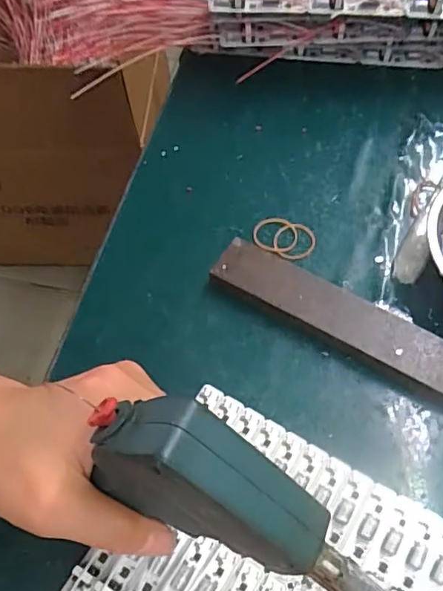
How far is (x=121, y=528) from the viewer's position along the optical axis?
0.22 m

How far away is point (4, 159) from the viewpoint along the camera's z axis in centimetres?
100.1

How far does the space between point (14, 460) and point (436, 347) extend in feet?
0.81

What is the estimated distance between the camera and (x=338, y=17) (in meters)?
0.44

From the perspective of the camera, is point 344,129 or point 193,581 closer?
point 193,581

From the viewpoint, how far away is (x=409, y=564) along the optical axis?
276 mm

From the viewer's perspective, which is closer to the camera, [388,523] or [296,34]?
[388,523]

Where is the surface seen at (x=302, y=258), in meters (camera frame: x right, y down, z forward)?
(0.060, -0.025, 0.391)

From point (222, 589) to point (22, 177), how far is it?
921 mm

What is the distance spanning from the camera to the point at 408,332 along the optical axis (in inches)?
13.22

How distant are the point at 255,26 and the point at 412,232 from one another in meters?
0.22

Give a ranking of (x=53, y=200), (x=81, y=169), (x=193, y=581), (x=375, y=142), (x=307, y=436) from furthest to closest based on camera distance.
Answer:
(x=53, y=200)
(x=81, y=169)
(x=375, y=142)
(x=307, y=436)
(x=193, y=581)

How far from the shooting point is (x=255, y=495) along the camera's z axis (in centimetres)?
18.4

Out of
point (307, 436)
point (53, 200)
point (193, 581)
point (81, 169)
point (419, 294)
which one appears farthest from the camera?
point (53, 200)

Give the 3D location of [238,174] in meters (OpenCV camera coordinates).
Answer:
(0.015, -0.094, 0.445)

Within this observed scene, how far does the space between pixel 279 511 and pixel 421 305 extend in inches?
8.74

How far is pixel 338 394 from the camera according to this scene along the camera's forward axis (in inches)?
13.17

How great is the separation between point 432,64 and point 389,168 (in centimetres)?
13.4

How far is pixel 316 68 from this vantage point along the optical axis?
0.51m

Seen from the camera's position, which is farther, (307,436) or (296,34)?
(296,34)

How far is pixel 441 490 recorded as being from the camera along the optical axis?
0.30 meters

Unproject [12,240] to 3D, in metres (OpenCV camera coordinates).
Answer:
(-0.451, -0.112, 1.238)

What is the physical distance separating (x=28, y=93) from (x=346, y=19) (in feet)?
1.81
